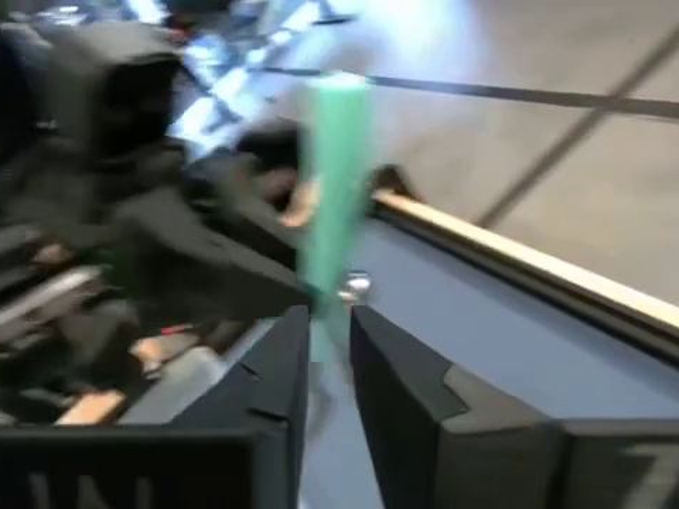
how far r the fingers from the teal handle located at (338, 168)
Looks like 0.047m.
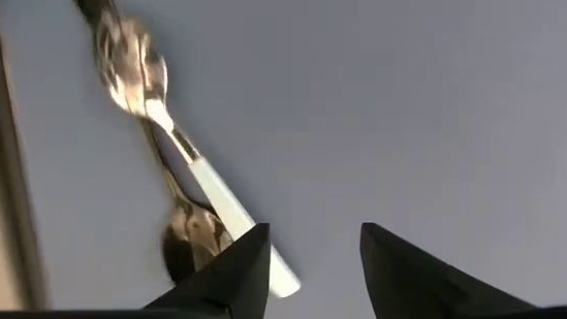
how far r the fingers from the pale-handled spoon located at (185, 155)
Looks like 0.086m.
